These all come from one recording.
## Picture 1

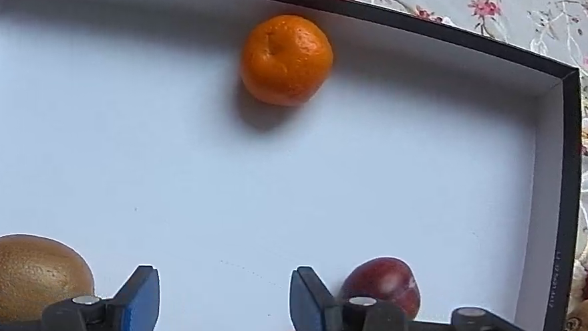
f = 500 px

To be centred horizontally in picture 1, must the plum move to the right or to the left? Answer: Left.
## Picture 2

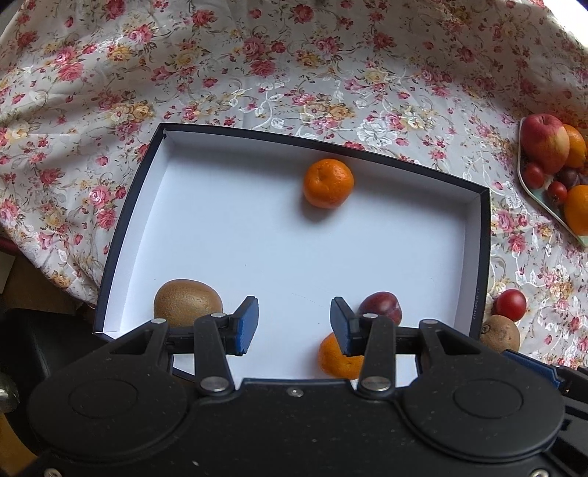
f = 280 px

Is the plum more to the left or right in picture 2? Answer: Right.
